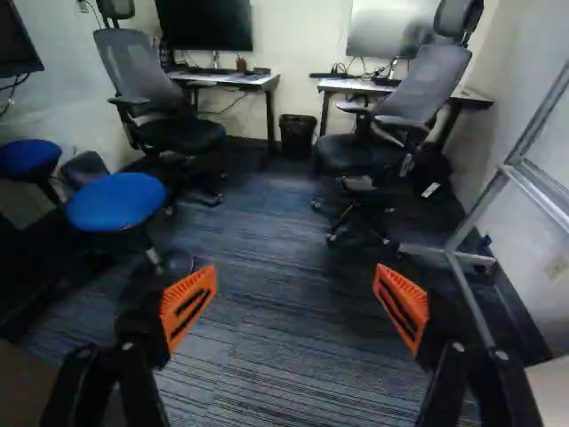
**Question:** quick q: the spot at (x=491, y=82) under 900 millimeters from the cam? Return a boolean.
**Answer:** false

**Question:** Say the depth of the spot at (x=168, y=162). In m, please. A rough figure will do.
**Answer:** 1.40 meters

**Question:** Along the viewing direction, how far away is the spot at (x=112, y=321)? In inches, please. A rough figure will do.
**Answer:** 39 inches

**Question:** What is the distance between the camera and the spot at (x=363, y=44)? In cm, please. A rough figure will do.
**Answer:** 168 centimeters

